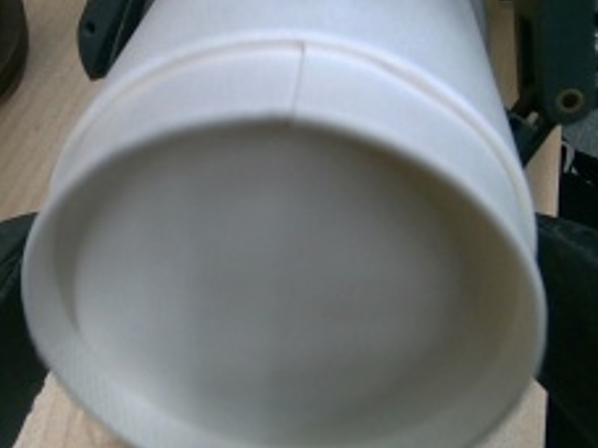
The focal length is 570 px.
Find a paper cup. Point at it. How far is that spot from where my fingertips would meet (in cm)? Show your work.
Where the fingertips would meet: pixel (269, 247), depth ≈ 11.4 cm
Paper cup: pixel (284, 299), depth ≈ 6.5 cm
Forward = object depth - fingertip depth = 6.5 - 11.4 = -4.9 cm
Right of the fingertips ≈ -0.2 cm
Down from the fingertips ≈ 0.3 cm
Straight-line distance = √(forward² + right² + down²) = √((-4.9)² + (-0.2)² + 0.3²) = 4.9 cm
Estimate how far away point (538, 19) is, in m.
0.111
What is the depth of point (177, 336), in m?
0.080
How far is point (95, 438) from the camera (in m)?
0.158
